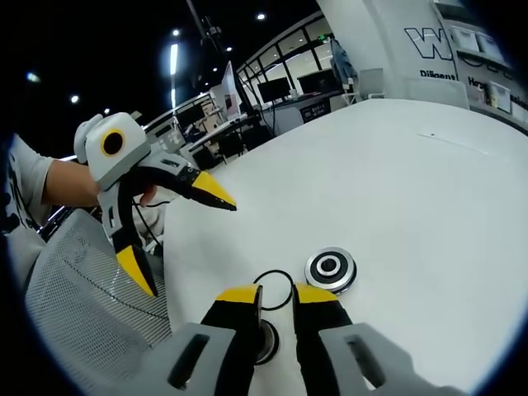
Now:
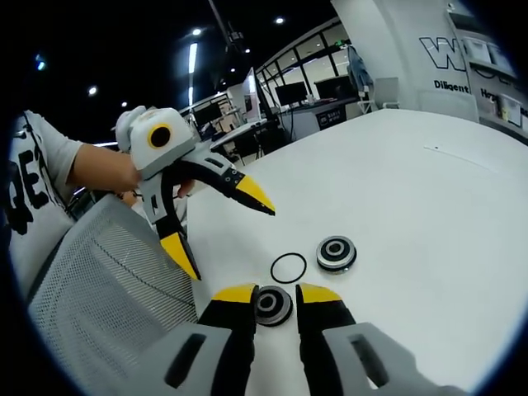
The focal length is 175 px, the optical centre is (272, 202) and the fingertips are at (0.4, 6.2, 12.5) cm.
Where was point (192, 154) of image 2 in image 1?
[148, 158]
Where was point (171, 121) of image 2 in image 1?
[122, 126]
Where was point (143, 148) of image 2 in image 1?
[97, 157]
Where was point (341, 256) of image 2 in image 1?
[338, 277]
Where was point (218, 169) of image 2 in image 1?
[174, 169]
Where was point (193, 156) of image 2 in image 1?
[149, 160]
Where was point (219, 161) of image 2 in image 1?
[174, 161]
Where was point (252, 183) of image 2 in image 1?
[211, 179]
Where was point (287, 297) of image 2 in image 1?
[271, 329]
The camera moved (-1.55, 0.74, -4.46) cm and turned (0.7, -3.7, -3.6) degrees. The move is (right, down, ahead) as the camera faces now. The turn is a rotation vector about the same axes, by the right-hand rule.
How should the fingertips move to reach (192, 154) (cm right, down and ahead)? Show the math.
Match in image 1: (148, 158)
Lens distortion: too large to triangulate
Estimated depth ≈ 18.8 cm
Right of the camera ≈ -9.5 cm
Down from the camera ≈ -5.7 cm
Offset = (right, down, depth) - fingertips = (-9.5, -5.7, 18.8) - (0.4, 6.2, 12.5) = (-9.9, -11.9, 6.3) cm
Would closing now pinch that exact spot? no
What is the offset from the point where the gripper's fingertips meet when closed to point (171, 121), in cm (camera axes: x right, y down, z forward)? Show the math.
Match in image 1: (122, 126)
Lens distortion: too large to triangulate
Estimated depth ≈ 14.4 cm
Right of the camera ≈ -10.4 cm
Down from the camera ≈ -8.3 cm
Offset = (right, down, depth) - fingertips = (-10.4, -8.3, 14.4) - (0.4, 6.2, 12.5) = (-10.8, -14.5, 1.9) cm
Would closing now pinch that exact spot? no
